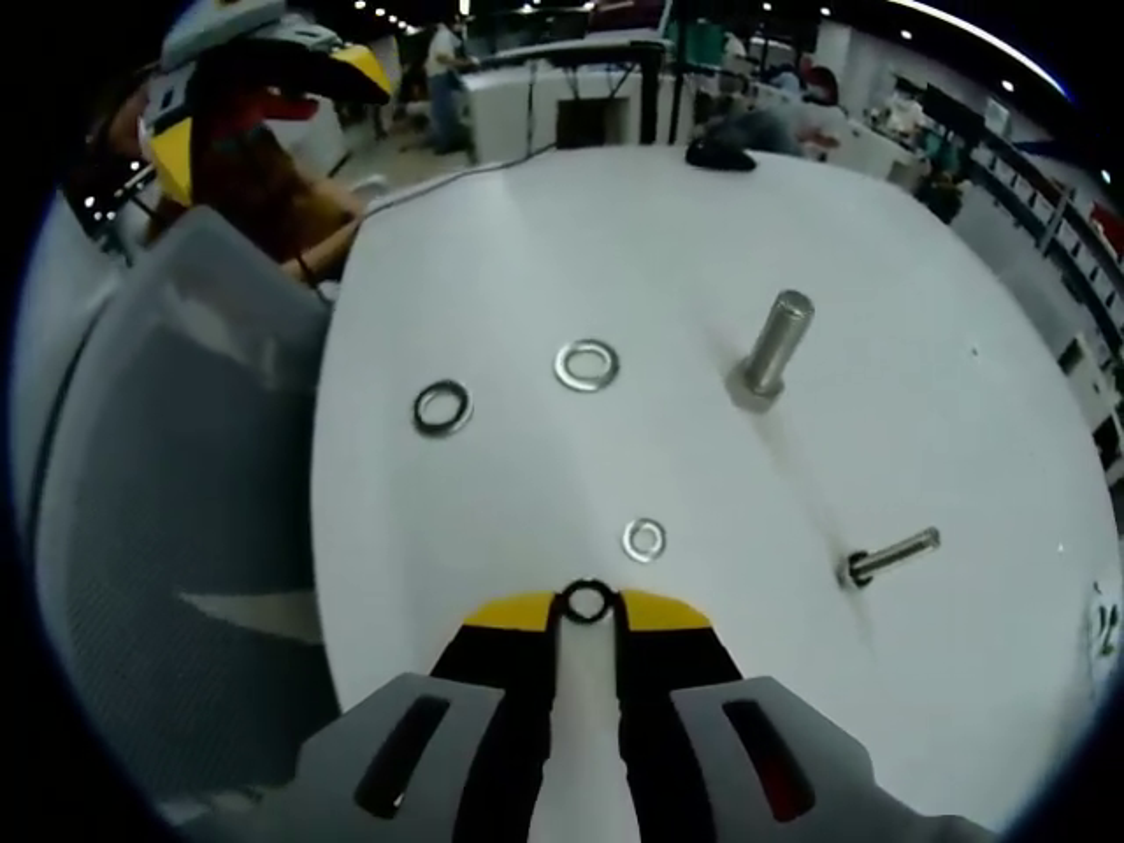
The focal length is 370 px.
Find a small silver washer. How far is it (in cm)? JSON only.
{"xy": [583, 346], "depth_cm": 20.7}
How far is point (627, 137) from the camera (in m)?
1.64
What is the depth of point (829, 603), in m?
0.13
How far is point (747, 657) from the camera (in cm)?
12.2
